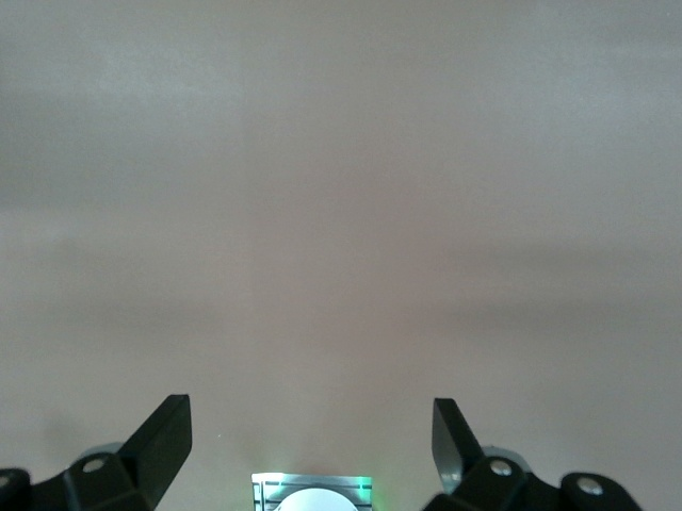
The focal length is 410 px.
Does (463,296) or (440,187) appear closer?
(440,187)

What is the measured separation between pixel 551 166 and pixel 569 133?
4.5 cm

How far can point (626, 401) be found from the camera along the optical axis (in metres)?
0.604

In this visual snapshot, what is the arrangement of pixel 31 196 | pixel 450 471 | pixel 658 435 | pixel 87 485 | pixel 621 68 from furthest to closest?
pixel 658 435
pixel 31 196
pixel 621 68
pixel 450 471
pixel 87 485

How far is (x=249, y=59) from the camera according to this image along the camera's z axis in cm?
50.7

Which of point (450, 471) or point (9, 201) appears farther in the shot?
point (9, 201)

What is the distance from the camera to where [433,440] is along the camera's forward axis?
146 mm

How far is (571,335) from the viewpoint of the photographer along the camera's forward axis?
22.92 inches

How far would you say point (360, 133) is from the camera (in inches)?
20.66

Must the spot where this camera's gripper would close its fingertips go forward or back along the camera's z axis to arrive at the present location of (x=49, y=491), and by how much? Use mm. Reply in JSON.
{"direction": "back", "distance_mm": 61}

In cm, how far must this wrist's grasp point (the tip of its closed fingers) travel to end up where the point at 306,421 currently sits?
50.9

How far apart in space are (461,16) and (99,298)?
614mm

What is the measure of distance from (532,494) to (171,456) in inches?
4.23

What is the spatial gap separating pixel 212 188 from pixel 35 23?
0.289 metres

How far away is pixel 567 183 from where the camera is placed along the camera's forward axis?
0.532 metres

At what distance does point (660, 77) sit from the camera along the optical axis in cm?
49.7

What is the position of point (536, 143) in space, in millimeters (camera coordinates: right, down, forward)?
(245, -145, 521)

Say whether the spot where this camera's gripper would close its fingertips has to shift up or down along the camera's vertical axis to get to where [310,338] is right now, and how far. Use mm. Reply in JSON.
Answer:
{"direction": "down", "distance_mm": 57}

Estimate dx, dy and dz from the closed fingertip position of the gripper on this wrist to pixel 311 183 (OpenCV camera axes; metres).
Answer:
(-0.031, -0.156, 0.379)

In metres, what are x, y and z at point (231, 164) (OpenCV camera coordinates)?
(-0.147, -0.122, 0.540)

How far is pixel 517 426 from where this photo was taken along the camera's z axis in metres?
0.620

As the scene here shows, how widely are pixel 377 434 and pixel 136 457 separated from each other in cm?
57.6

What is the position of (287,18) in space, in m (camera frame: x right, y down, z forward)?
(-0.068, -0.289, 0.494)

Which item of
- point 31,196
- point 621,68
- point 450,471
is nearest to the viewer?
point 450,471

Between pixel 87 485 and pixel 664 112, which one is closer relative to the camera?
pixel 87 485

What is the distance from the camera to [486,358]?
595 mm

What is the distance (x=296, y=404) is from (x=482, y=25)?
572 mm
